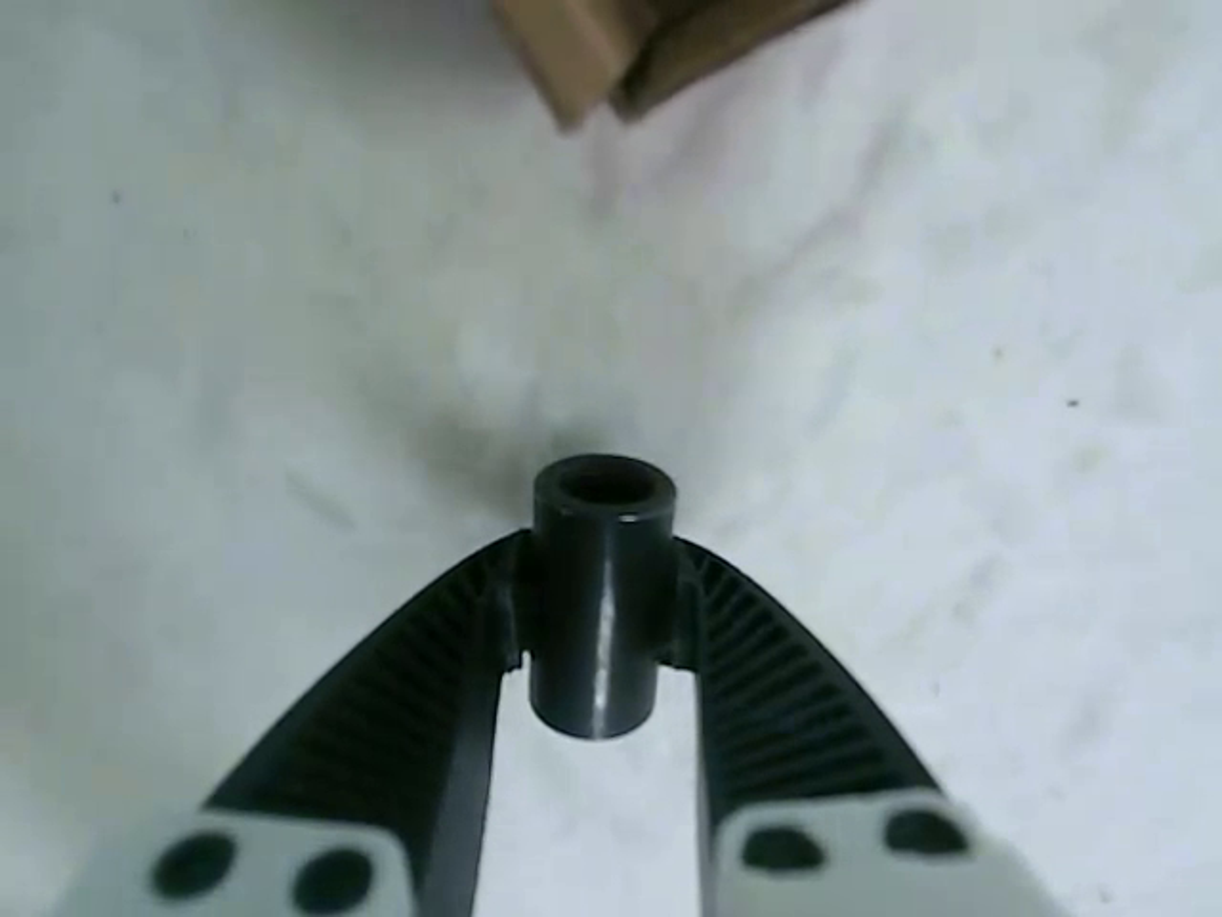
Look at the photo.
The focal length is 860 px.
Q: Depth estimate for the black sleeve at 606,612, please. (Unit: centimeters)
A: About 11.6 centimeters.
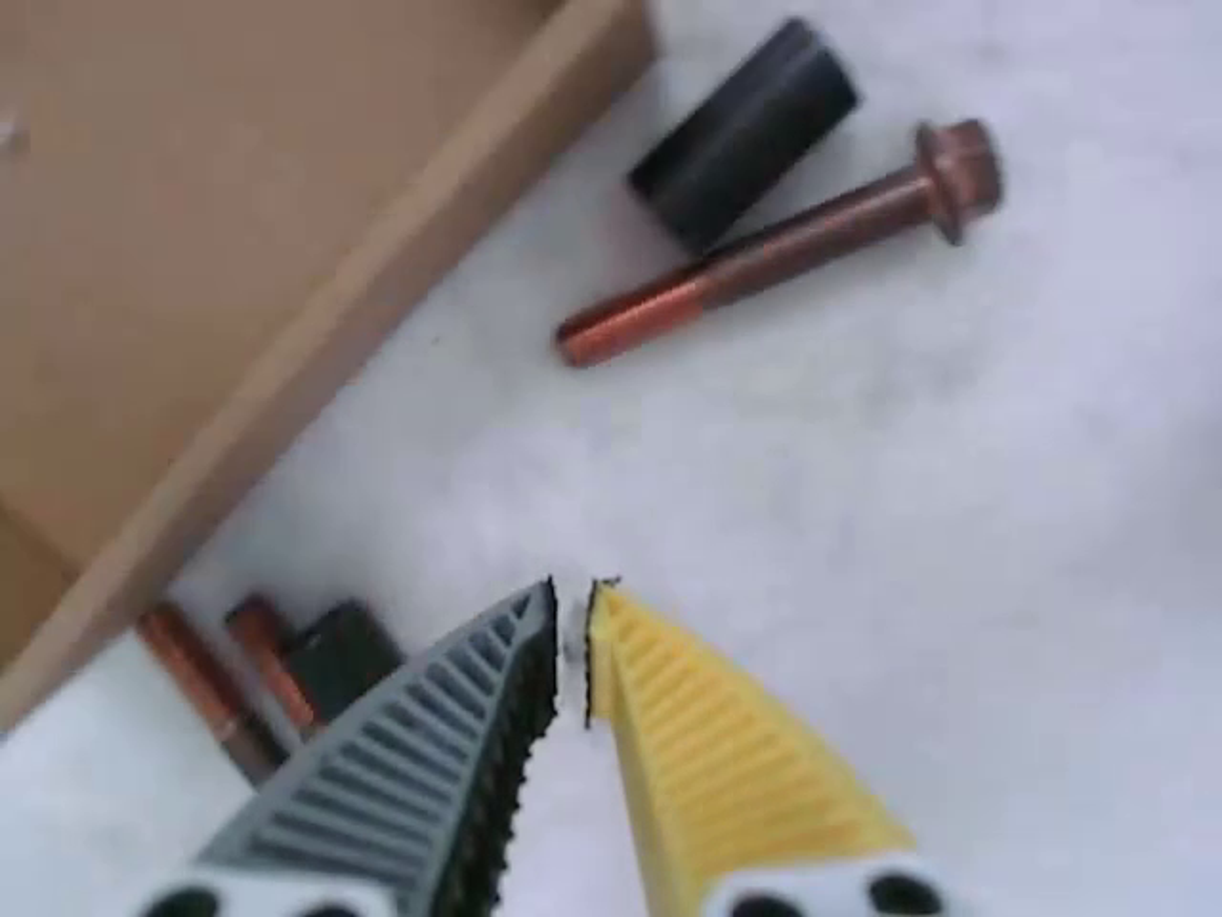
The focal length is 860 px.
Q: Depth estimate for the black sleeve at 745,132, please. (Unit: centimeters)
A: About 15.2 centimeters.
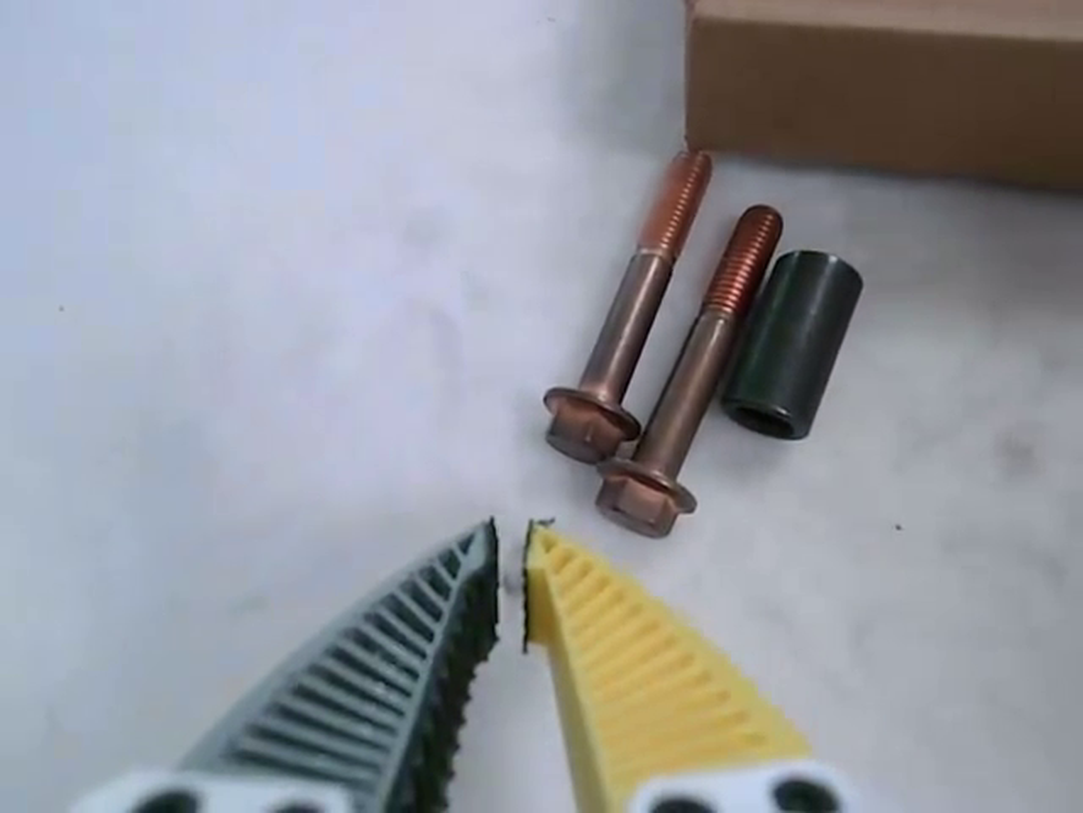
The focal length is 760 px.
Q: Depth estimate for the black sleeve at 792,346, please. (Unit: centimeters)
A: About 14.5 centimeters.
